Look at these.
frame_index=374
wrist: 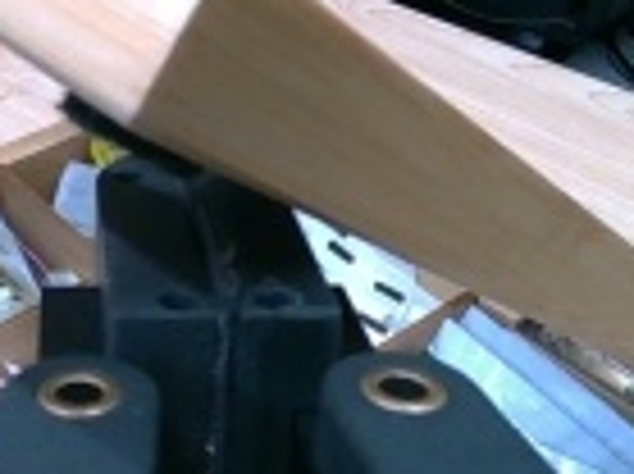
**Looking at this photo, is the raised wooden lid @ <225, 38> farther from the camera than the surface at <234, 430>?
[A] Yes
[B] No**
[B] No

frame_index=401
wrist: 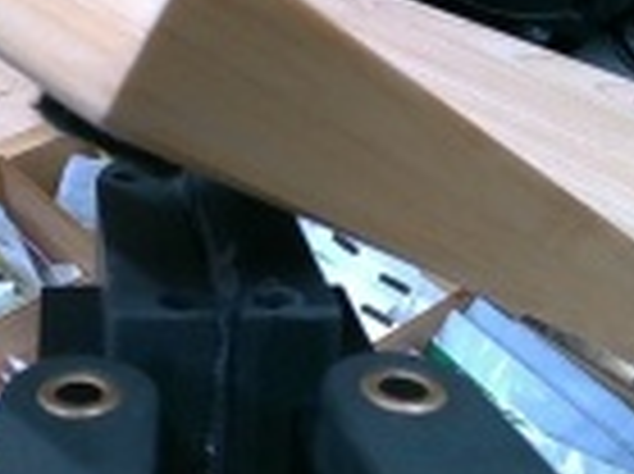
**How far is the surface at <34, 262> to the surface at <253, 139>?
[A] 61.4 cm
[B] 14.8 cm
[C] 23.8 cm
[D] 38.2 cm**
[C] 23.8 cm

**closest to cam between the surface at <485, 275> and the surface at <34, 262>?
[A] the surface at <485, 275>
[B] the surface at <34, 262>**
[A] the surface at <485, 275>

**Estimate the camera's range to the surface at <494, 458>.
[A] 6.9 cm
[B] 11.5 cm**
[A] 6.9 cm

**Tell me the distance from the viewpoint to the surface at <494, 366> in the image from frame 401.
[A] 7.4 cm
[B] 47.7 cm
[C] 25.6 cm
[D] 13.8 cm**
[C] 25.6 cm

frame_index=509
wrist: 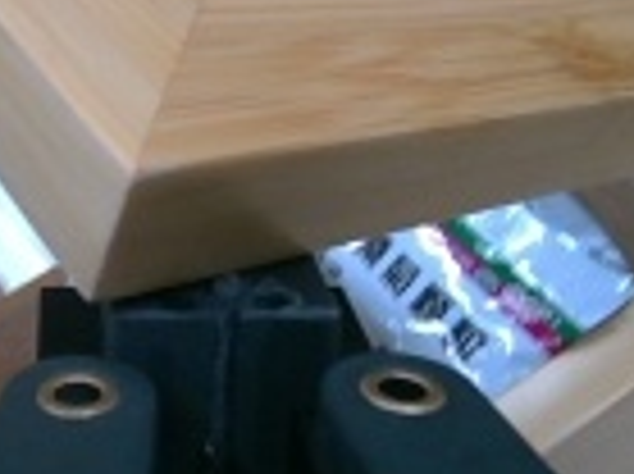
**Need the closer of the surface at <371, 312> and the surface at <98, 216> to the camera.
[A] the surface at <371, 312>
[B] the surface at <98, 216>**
[B] the surface at <98, 216>

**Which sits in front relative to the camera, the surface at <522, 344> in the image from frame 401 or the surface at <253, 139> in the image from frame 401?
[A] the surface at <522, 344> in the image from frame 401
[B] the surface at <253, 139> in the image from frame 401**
[B] the surface at <253, 139> in the image from frame 401

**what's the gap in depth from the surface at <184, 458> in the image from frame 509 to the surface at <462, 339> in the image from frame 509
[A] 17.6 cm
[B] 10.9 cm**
[B] 10.9 cm

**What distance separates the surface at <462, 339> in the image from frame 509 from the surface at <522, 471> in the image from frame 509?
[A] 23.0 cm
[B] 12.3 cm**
[B] 12.3 cm

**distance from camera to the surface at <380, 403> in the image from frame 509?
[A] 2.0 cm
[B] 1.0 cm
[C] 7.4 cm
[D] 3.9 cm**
[C] 7.4 cm

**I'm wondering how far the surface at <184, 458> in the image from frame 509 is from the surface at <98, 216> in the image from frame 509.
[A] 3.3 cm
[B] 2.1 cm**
[B] 2.1 cm

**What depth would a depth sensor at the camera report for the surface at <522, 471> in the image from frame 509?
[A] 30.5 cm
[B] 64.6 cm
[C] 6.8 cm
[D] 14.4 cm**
[C] 6.8 cm

